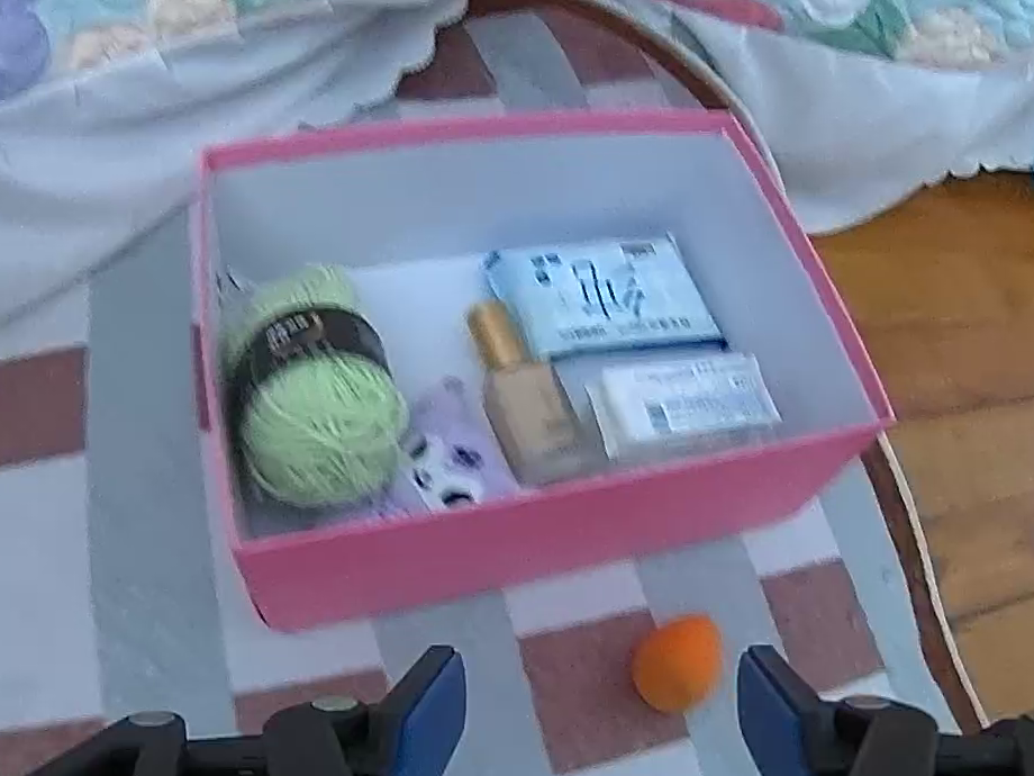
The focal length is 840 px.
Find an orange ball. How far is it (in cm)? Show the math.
Pixel: (676, 661)
Endpoints: (633, 686), (724, 647)
Span in pixels = sqrt((724 - 633)^2 + (686 - 647)^2) = 99 px
Real span: about 4.6 cm
Distance from the camera = focal length * real span / span in pixels = 840 * 4.6 / 99 = 39.0 cm
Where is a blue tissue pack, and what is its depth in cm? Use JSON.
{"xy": [597, 299], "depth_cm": 46.8}
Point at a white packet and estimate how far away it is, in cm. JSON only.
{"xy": [687, 412], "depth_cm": 40.4}
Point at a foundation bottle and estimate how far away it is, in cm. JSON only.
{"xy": [529, 406], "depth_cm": 41.4}
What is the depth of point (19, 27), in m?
0.300
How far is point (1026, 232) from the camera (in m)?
0.665
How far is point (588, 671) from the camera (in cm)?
39.5
